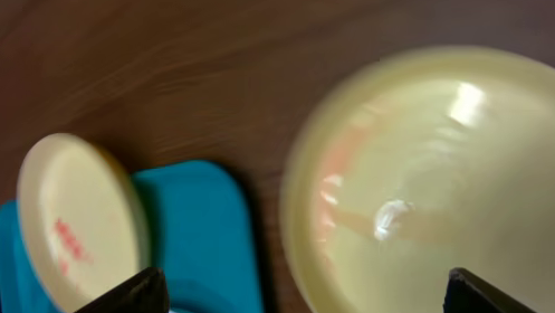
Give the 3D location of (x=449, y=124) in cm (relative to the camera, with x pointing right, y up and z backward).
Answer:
(9.2, 1.7, -18.7)

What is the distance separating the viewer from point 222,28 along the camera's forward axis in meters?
0.28

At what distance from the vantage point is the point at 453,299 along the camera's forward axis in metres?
0.09

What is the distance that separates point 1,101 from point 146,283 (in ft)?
1.71

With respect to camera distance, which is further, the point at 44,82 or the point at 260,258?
the point at 44,82

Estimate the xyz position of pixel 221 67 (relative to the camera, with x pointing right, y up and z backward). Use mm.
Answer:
(-42, 68, -280)

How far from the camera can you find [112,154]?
0.36 meters

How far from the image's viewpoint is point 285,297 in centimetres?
26.0

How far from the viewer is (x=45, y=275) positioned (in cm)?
40.3

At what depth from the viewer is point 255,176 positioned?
0.880 feet

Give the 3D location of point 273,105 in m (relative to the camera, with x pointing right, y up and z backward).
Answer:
(-0.003, 0.036, -0.256)

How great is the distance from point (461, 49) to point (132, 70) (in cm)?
27.7

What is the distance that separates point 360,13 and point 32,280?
0.48m

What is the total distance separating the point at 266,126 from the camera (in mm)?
260

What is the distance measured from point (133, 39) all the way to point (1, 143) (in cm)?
28.6

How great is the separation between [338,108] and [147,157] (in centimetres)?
19.0

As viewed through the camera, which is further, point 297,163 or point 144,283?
point 297,163

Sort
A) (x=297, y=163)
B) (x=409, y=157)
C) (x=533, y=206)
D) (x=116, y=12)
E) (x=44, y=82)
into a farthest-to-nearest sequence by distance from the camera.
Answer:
(x=44, y=82) > (x=116, y=12) > (x=297, y=163) > (x=409, y=157) > (x=533, y=206)

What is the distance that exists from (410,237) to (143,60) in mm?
267

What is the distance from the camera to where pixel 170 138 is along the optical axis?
316 mm

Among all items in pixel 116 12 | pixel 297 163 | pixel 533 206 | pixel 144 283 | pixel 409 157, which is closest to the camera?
pixel 144 283

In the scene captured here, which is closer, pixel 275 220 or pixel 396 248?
pixel 396 248

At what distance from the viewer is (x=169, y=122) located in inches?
12.40
